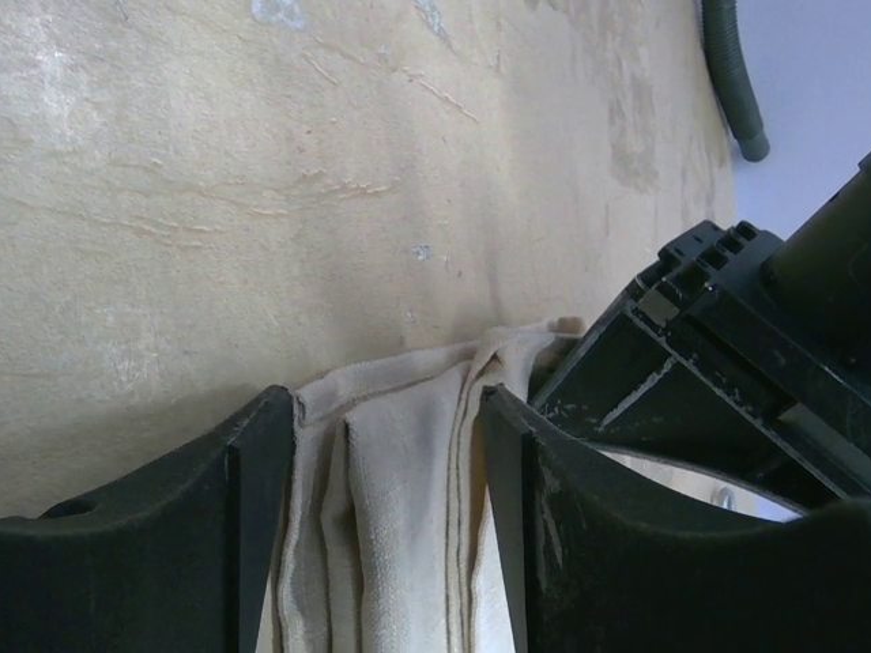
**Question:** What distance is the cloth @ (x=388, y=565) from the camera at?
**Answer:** 160 mm

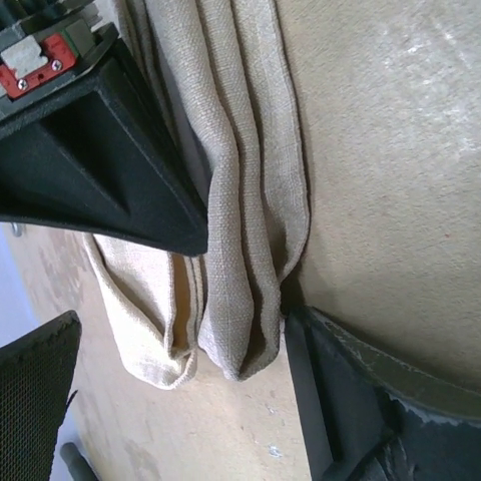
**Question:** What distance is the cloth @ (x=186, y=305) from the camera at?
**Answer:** 187 mm

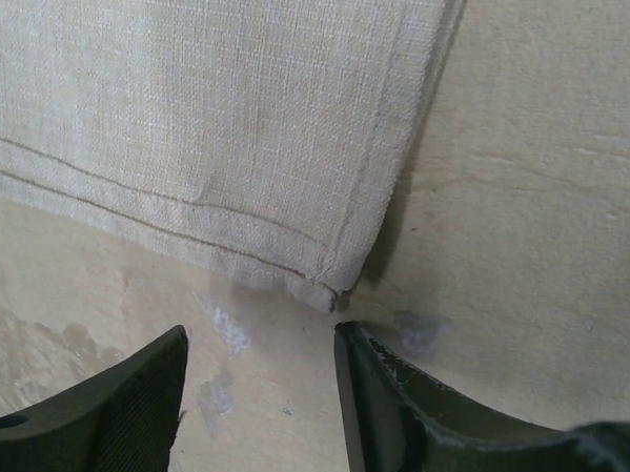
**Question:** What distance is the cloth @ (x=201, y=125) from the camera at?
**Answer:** 139 mm

